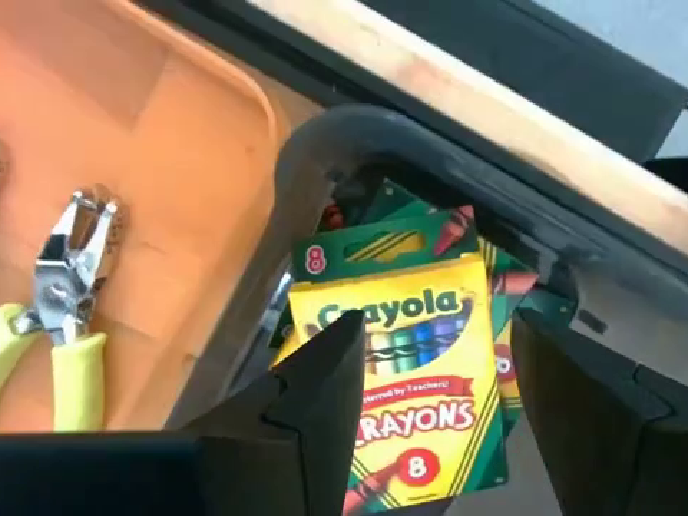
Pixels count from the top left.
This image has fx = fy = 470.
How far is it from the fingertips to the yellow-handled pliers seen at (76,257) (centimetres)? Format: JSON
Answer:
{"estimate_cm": 17.3}
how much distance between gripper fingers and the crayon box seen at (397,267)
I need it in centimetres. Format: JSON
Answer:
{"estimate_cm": 5.8}
